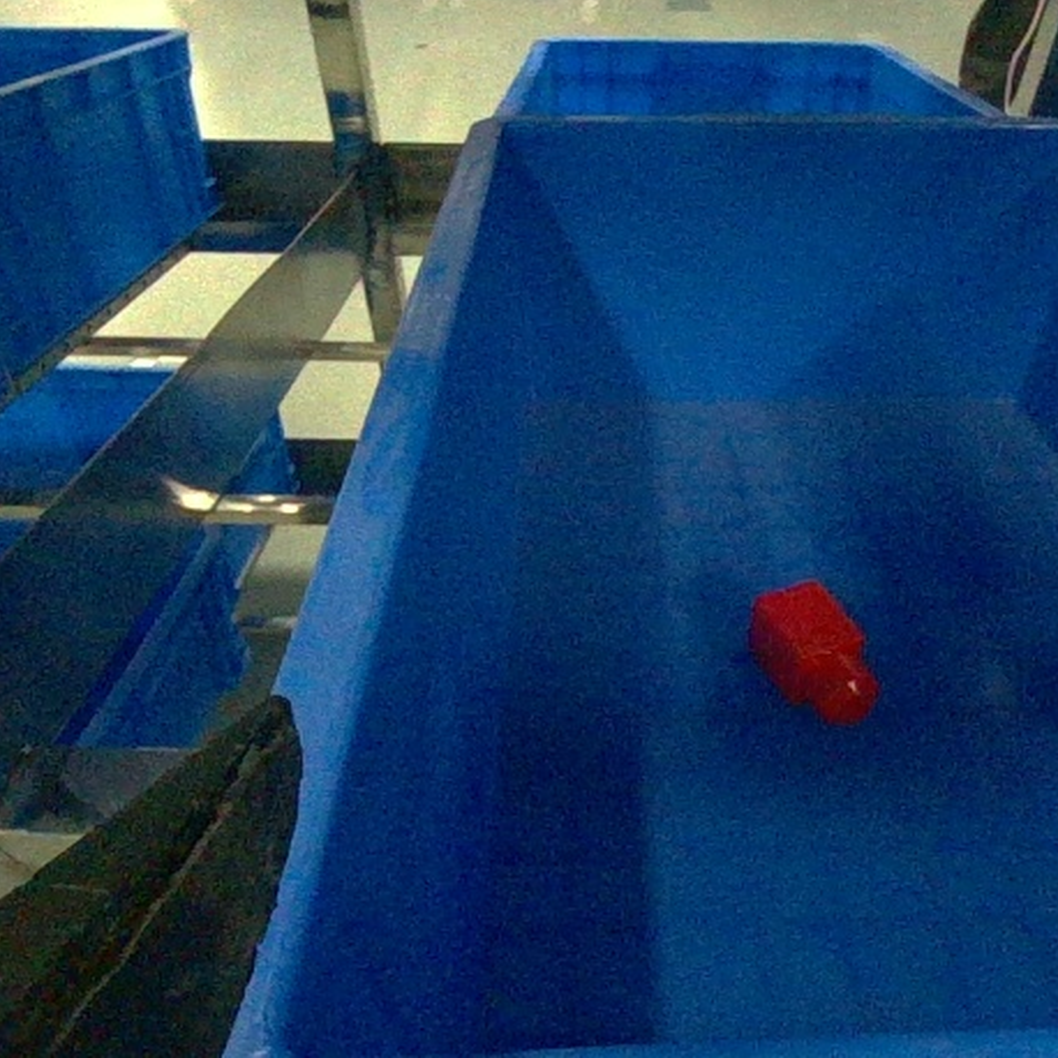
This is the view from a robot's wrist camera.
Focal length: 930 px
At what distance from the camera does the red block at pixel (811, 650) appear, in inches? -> 14.5 in
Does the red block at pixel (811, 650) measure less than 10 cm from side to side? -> yes
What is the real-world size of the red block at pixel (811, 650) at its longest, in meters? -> 0.063 m
